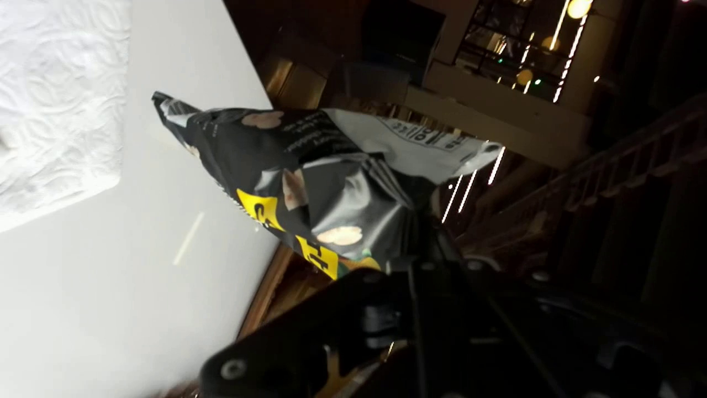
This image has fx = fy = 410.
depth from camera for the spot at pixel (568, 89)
394.5 centimetres.
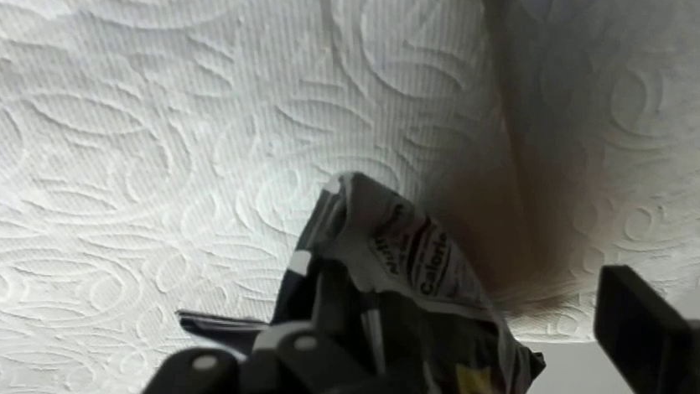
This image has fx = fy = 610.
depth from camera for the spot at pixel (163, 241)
20.5 centimetres.
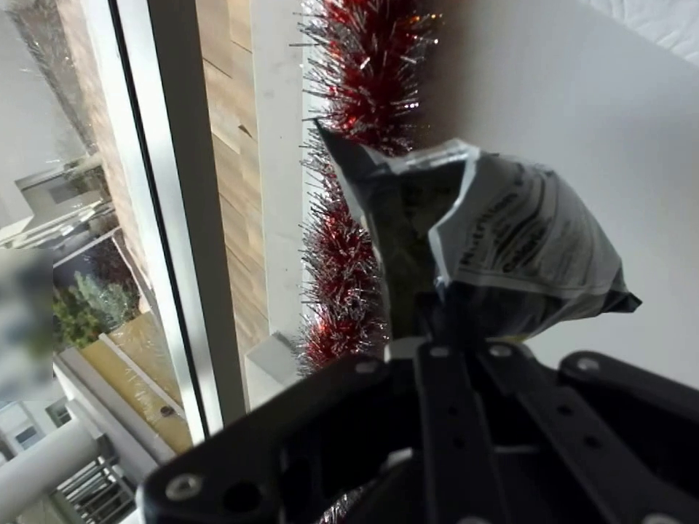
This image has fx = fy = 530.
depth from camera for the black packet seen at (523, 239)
16.0 centimetres.
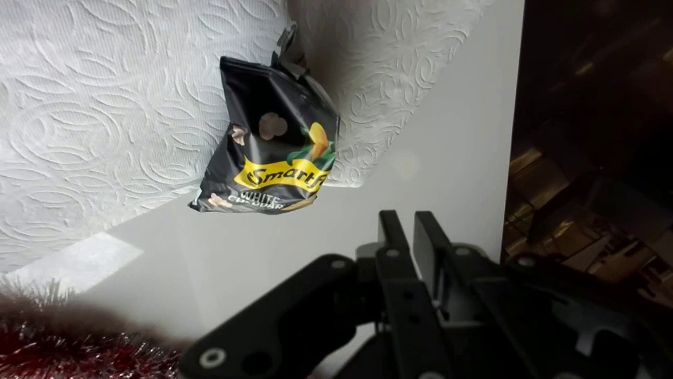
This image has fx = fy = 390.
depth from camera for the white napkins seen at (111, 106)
25.1 centimetres.
